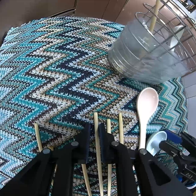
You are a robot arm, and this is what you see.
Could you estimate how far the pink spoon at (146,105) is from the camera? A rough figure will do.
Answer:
0.14 metres
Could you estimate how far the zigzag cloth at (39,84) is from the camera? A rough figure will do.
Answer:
0.11 metres
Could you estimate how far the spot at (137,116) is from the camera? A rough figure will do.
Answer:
0.15 metres
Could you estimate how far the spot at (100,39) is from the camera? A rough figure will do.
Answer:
0.16 metres
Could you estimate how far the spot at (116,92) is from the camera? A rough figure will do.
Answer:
0.14 metres
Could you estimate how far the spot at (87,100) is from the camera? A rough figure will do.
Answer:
0.13 metres
